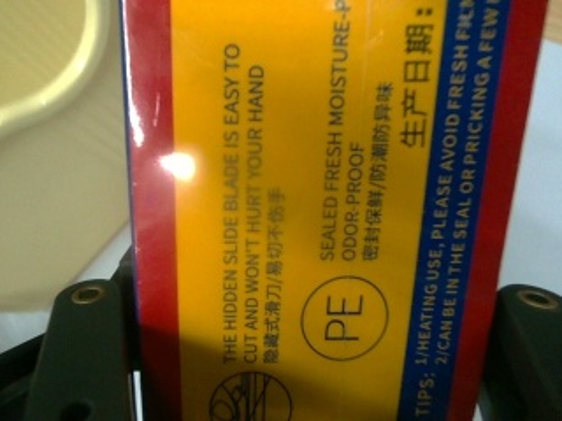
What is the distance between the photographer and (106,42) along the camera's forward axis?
183mm

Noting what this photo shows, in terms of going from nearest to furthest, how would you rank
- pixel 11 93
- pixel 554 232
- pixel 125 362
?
pixel 125 362, pixel 554 232, pixel 11 93

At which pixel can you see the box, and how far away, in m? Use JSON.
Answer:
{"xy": [325, 202], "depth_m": 0.064}

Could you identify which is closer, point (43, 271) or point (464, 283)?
point (464, 283)

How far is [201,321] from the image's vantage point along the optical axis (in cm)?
6.7

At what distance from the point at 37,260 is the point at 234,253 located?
0.258 meters

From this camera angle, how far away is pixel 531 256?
0.793 feet

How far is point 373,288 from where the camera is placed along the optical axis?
0.222ft

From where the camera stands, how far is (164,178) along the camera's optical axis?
2.39 inches

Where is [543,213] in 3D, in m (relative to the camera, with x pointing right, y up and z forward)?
(0.161, -0.002, 0.248)

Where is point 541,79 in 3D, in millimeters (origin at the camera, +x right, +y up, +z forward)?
(177, 89, 274)

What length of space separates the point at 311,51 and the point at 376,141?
1.7cm

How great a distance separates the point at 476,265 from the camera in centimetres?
6.8

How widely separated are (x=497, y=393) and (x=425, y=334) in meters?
0.018

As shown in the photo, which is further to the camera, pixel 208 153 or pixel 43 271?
pixel 43 271

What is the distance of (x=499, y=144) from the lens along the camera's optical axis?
0.064 m

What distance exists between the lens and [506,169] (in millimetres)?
65
